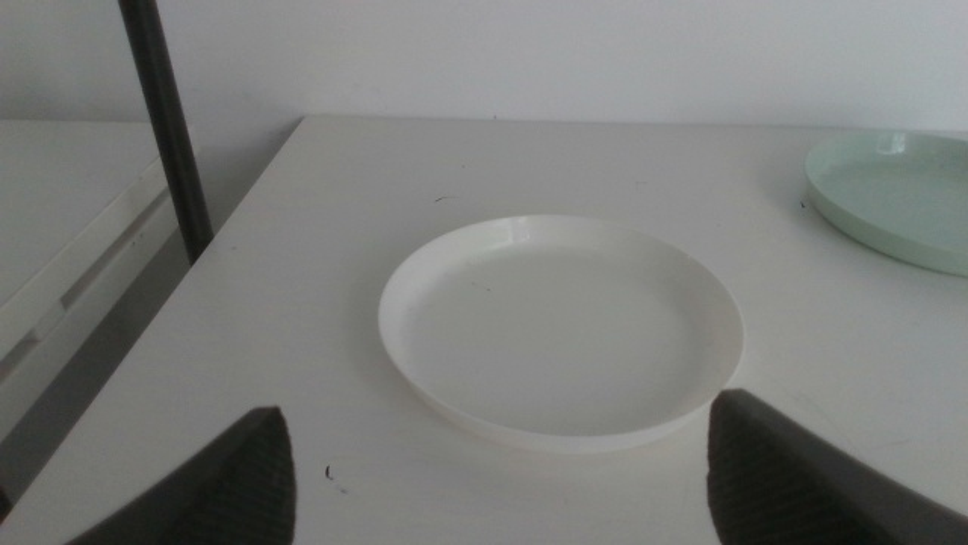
how far is the hand from the dark upright pole @ column 167, row 129 at the finger tips

38.6 cm

Could you tell me how far to the left or right the white bowl @ column 560, row 330 is from the fingers?

3.9 cm right

Along the tool's pointing axis, how far past the tip is the white bowl @ column 560, row 330?

24.5 cm

